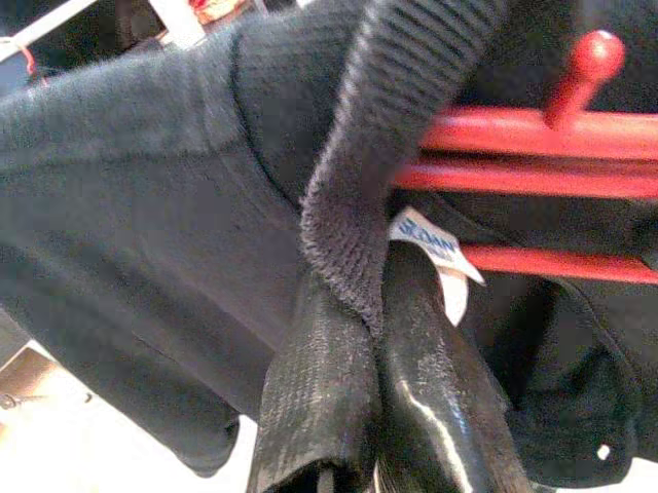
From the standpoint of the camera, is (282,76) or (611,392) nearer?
(282,76)

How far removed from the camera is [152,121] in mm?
90

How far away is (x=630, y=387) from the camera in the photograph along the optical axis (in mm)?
199

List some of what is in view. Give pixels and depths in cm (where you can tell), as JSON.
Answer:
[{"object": "black garment", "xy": [155, 205], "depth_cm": 11.0}, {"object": "white label", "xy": [432, 248]}]

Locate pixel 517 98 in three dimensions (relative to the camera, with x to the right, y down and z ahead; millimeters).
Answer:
(36, -28, 81)

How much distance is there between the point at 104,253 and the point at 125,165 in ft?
0.20

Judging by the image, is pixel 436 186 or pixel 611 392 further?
pixel 611 392

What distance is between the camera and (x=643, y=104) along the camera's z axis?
0.09 m

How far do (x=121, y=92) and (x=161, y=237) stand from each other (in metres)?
0.04

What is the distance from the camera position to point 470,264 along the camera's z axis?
11.9cm

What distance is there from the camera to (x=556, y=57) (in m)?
0.07

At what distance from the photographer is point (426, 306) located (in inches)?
2.62

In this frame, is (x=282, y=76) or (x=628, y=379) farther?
(x=628, y=379)

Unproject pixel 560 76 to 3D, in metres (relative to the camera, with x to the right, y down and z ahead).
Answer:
(0.041, -0.030, 0.074)

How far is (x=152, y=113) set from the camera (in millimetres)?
89

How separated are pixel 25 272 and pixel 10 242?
0.072 ft

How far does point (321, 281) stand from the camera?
7.0cm
